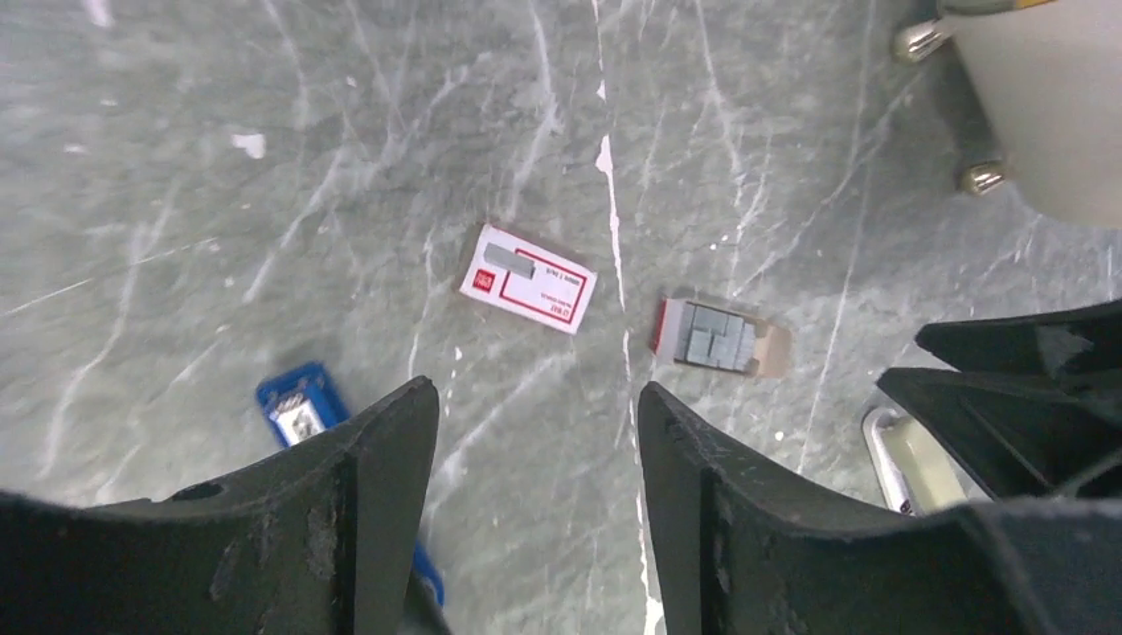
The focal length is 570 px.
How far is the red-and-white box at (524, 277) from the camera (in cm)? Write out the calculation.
Actual size: about 6.6 cm
Edges: (473, 258), (588, 301)
Size in pixels = sqrt((588 - 473)^2 + (301 - 258)^2) = 123 px
Distance from the camera = focal length * actual size / size in pixels = 570 * 6.6 / 123 = 30.6 cm
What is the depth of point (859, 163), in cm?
40.6
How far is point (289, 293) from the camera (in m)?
0.264
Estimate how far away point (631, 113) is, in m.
0.327
